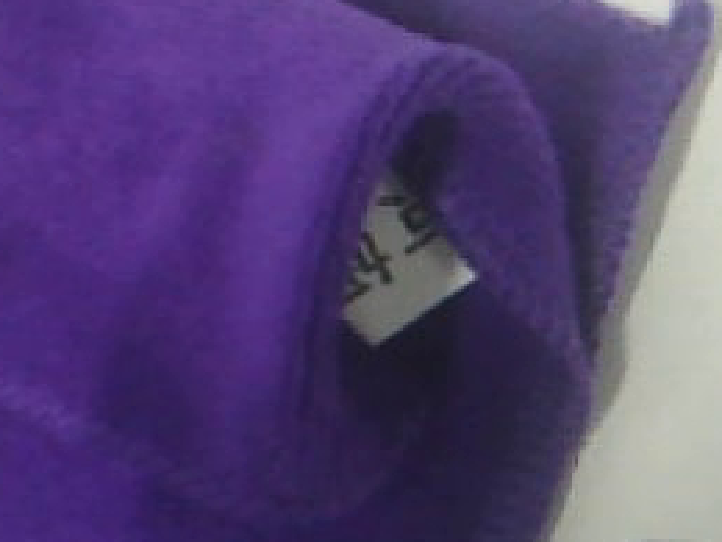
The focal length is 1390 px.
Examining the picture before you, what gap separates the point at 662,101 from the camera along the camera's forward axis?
0.174m

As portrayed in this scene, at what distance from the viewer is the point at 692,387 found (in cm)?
18.4

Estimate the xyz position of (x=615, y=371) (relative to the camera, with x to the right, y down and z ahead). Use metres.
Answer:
(0.032, 0.013, 0.186)

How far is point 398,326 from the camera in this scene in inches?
6.29

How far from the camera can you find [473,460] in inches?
6.83

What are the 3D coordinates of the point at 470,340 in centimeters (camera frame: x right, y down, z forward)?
(1.3, 0.8, 17.0)

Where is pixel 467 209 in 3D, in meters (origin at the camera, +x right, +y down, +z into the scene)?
(0.011, -0.007, 0.153)

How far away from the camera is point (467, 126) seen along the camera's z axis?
0.149m

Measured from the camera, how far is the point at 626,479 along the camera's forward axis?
184 mm

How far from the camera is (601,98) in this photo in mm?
174

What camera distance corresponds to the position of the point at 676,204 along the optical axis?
18.6 cm

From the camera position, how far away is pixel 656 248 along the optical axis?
0.186m
